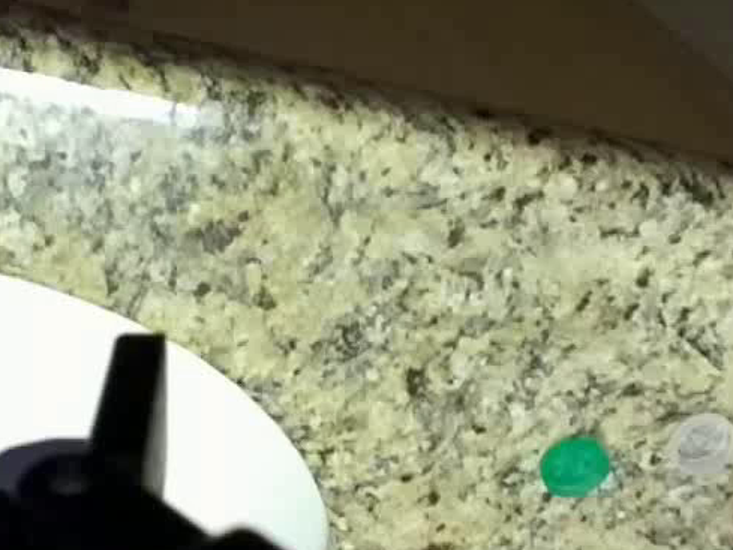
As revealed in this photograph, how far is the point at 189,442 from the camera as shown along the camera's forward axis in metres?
0.48

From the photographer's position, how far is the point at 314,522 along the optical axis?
0.52 metres

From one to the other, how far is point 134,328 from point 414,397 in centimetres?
12.7

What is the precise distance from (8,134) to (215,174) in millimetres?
75

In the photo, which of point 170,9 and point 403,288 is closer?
point 170,9

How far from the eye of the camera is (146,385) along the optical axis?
0.14 m

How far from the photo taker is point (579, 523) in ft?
1.79

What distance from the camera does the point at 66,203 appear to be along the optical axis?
397 mm

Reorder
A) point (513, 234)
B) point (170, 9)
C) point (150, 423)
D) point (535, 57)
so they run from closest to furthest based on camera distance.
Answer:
point (150, 423)
point (170, 9)
point (513, 234)
point (535, 57)

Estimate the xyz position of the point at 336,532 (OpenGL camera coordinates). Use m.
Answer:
(-0.015, -0.123, -0.526)

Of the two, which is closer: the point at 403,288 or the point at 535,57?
the point at 403,288

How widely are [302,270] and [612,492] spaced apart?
0.20 meters

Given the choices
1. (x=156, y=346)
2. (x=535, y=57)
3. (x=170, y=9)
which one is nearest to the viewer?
(x=156, y=346)

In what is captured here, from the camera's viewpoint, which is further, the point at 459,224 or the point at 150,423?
the point at 459,224

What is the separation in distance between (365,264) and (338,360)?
0.158 feet

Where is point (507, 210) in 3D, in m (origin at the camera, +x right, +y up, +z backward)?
(0.054, 0.025, -0.436)

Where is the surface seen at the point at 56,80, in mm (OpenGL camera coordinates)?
(-107, 67, -369)

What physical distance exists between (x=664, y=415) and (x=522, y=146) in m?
0.16

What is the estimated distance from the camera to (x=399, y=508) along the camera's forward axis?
0.52 metres

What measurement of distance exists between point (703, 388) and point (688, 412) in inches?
0.56

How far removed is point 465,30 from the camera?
49.4cm

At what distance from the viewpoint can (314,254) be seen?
16.96 inches

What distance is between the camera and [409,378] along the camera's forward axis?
0.47 m
